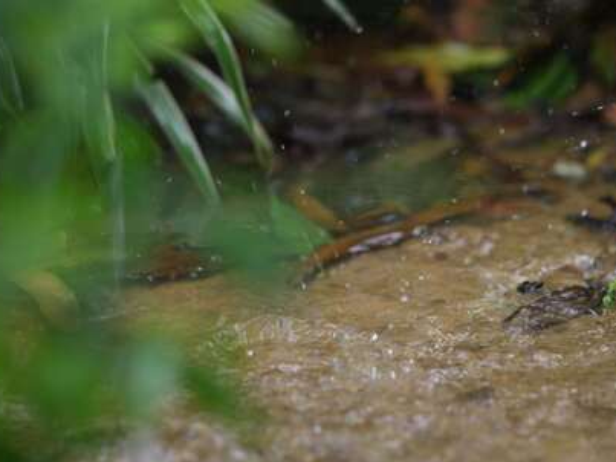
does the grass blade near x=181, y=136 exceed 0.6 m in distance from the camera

Yes.

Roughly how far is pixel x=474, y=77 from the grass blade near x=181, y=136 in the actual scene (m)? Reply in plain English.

~0.49 m

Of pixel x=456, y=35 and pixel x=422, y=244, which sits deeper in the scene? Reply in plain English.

Pixel x=456, y=35 is further away.

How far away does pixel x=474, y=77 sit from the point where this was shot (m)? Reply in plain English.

1.58 m from the camera.

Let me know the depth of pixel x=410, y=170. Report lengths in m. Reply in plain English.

I'd estimate 1.41 m.

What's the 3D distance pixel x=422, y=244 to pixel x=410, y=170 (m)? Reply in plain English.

0.19 m

